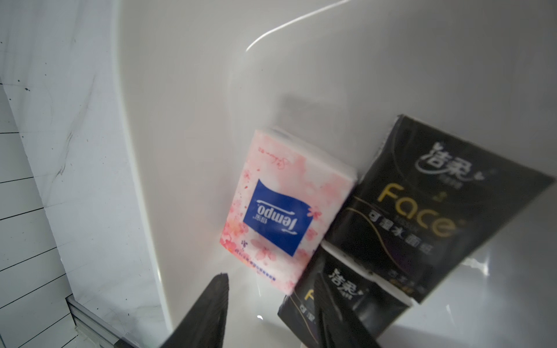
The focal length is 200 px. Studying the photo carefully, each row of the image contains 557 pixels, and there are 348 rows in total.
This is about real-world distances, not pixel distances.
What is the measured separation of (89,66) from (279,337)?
0.298 m

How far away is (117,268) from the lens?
272mm

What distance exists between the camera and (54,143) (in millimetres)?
280

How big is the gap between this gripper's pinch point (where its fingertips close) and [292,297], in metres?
0.027

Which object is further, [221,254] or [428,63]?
[221,254]

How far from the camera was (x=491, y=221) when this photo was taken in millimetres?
64

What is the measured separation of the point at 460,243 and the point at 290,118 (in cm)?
8.9

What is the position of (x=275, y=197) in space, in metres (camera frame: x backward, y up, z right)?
(-0.101, -0.011, 0.002)

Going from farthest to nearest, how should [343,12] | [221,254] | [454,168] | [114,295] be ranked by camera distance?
[114,295] > [221,254] > [343,12] > [454,168]

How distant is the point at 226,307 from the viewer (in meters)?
0.086

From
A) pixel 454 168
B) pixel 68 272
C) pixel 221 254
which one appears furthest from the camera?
pixel 68 272

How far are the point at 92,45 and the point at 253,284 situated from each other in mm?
257

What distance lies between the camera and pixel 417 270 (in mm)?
77

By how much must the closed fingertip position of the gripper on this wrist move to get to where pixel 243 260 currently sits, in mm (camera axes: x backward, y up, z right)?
(-23, 2, -17)

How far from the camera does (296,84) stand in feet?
0.349

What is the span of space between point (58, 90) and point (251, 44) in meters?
0.286

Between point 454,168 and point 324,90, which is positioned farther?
point 324,90

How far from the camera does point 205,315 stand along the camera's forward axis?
67 mm

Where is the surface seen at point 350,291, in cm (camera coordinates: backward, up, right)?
(-9.5, -5.3, 3.9)

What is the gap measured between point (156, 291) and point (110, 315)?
0.181m

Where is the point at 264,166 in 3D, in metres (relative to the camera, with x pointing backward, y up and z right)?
(-0.100, 0.004, -0.004)

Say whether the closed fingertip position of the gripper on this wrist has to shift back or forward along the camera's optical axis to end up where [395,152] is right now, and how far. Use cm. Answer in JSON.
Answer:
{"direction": "back", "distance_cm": 2.0}

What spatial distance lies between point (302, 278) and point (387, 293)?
0.040 m

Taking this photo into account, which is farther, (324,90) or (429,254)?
(324,90)

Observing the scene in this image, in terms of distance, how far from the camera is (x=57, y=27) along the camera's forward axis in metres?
0.212

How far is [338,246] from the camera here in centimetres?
9.2

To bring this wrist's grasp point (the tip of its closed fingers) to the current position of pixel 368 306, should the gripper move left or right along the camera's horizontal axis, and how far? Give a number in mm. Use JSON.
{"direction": "right", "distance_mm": 46}
